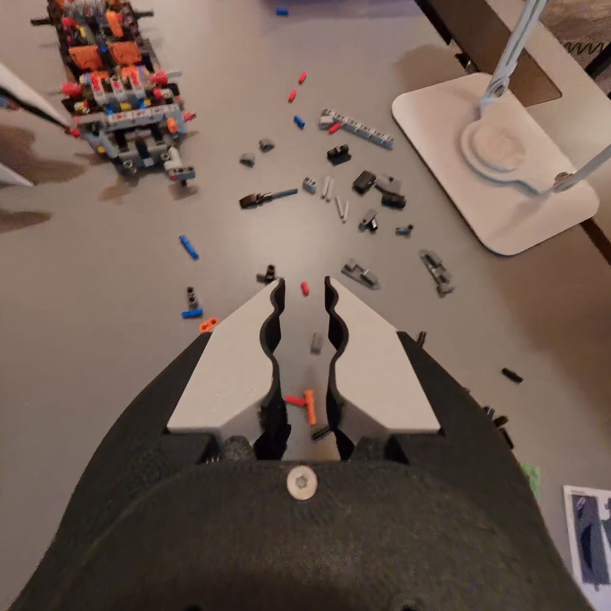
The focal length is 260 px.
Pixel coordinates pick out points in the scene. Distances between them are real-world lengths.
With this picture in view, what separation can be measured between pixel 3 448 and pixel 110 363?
0.264 ft

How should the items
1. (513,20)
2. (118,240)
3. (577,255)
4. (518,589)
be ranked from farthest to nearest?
1. (513,20)
2. (577,255)
3. (118,240)
4. (518,589)

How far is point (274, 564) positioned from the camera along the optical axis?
0.131 ft

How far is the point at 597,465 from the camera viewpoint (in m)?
0.212

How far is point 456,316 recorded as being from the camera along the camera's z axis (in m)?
0.237

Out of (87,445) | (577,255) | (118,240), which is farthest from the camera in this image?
(577,255)

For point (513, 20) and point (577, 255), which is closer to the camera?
point (577, 255)

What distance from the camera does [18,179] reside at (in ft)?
0.654

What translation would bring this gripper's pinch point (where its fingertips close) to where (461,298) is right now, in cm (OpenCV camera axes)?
(14.8, 0.8, 9.1)

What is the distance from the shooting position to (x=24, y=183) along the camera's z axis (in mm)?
202

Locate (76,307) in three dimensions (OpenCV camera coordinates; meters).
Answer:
(-0.184, 0.002, 0.206)

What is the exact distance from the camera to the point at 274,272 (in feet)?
0.738

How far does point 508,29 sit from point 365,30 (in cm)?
21.7

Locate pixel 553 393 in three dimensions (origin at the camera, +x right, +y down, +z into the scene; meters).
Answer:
(0.218, 0.077, 0.225)

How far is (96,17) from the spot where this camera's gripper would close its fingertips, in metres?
0.313

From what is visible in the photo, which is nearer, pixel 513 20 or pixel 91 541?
pixel 91 541

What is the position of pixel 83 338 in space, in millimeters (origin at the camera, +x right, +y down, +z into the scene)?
(-174, 26, 200)

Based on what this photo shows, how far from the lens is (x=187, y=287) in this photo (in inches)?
8.35

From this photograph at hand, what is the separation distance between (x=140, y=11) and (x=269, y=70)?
15.3 centimetres

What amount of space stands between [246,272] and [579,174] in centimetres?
32.6

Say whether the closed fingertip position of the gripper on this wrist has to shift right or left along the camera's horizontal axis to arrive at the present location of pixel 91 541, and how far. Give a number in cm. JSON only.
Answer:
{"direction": "left", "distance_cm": 3.8}

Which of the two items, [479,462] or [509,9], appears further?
[509,9]

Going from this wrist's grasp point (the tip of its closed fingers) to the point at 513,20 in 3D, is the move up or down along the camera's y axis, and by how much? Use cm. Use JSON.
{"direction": "up", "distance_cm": 40.1}

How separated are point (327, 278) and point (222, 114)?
256 mm

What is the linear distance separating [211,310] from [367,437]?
18.5 cm

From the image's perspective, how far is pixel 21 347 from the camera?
194 millimetres

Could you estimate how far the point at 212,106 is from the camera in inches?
10.91
